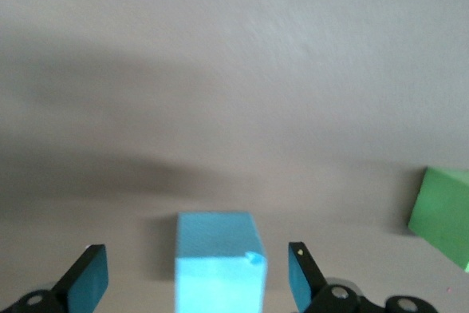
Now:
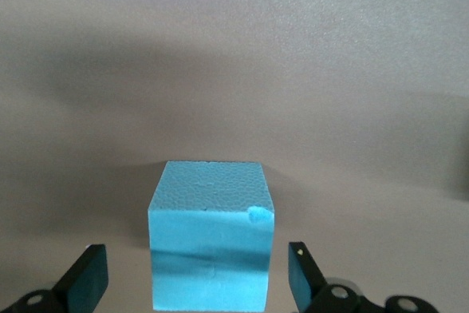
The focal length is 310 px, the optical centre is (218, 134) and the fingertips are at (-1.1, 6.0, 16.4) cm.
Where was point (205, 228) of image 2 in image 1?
[216, 270]
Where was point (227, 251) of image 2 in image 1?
[232, 286]
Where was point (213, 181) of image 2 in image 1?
[217, 231]
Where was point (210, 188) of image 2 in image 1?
[217, 236]
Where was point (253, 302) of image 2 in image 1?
out of view
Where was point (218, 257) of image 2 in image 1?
[225, 291]
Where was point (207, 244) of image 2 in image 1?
[218, 282]
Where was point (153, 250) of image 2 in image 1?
[179, 287]
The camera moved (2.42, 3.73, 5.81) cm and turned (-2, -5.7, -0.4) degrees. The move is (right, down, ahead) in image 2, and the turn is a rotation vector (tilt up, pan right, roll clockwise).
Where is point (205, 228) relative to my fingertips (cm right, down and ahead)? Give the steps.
Match in image 1: (216, 270)
Lens distortion: small
With the camera's turn undone = (216, 270) rotated by (2, 5.7, 0.4) degrees = (246, 258)
Shift in x = 246 - 205 = 41 px
Pixels from centre = 246 - 218 = 28 px
Depth = (focal length * move right - pixels from centre * move ahead) / shift = (310 * 2.42 - 28 * 5.81) / 41 = (750.2 - 162.68) / 41 = 587.52 / 41 = 14.3 cm
Right of the camera = (x - centre x) * depth / focal length = (205 - 218) * 14.3 / 310 = -0.6 cm
Down from the camera = (y - centre y) * depth / focal length = (228 - 134) * 14.3 / 310 = 4.3 cm
Offset = (right, down, depth) - fingertips = (-0.6, 4.3, 14.3) - (-1.1, 6.0, 16.4) = (0.5, -1.7, -2.1) cm
Would closing now pinch that exact spot? no
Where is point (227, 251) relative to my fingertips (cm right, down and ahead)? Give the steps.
Match in image 1: (232, 286)
Lens distortion: small
With the camera's turn undone = (232, 286) rotated by (2, 5.7, 0.4) degrees = (262, 274)
Shift in x = 262 - 227 = 35 px
Pixels from centre = 262 - 218 = 44 px
Depth = (focal length * move right - pixels from centre * move ahead) / shift = (310 * 2.42 - 44 * 5.81) / 35 = (750.2 - 255.64) / 35 = 494.56 / 35 = 14.1 cm
Right of the camera = (x - centre x) * depth / focal length = (227 - 218) * 14.1 / 310 = 0.4 cm
Down from the camera = (y - centre y) * depth / focal length = (251 - 134) * 14.1 / 310 = 5.3 cm
Offset = (right, down, depth) - fingertips = (0.4, 5.3, 14.1) - (-1.1, 6.0, 16.4) = (1.5, -0.7, -2.3) cm
Would closing now pinch that exact spot? yes
